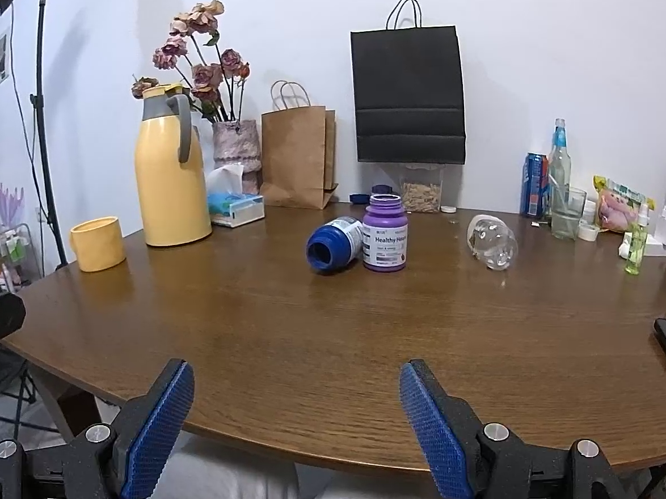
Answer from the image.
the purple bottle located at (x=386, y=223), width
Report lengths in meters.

approx. 0.061 meters

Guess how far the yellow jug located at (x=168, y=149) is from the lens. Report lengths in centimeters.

approx. 56.8 centimeters

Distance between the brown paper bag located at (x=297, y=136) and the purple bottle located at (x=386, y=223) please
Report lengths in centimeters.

approx. 50.2 centimeters

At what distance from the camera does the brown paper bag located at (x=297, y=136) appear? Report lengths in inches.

approx. 33.3 inches

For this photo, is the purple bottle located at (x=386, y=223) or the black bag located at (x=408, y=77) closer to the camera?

the purple bottle

